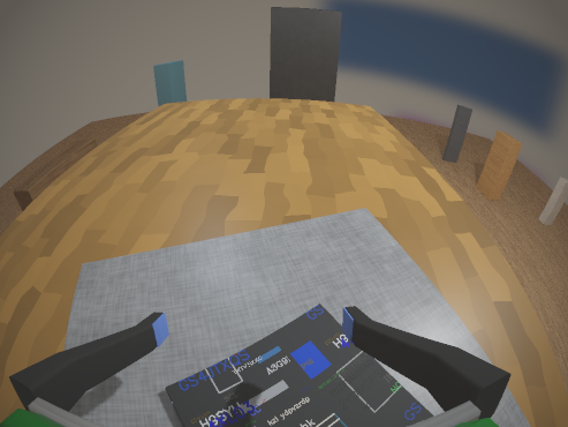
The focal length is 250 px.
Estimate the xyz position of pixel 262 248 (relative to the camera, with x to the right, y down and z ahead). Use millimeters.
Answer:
(-23, 37, 262)

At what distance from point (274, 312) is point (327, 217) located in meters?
0.146

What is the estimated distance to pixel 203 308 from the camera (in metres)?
0.200

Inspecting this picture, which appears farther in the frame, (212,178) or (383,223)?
(212,178)

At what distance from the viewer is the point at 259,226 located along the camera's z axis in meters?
0.294

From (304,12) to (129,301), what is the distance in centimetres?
223.2

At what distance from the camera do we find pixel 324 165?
429mm

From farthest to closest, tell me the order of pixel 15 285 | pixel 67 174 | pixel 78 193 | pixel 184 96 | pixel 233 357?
pixel 184 96, pixel 67 174, pixel 78 193, pixel 15 285, pixel 233 357

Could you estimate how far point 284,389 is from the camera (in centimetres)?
13.8

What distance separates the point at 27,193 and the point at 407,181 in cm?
144.2

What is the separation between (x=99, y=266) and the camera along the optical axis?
0.226 m

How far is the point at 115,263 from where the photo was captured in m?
0.231

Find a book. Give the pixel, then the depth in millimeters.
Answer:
(294, 392), 136 millimeters

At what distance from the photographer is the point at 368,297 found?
0.215m

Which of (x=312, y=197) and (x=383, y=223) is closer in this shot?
(x=383, y=223)

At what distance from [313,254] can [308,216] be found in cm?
6.8

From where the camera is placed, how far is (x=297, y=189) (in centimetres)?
36.2

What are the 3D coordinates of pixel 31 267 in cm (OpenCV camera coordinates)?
(-34.2, 7.0, 20.8)
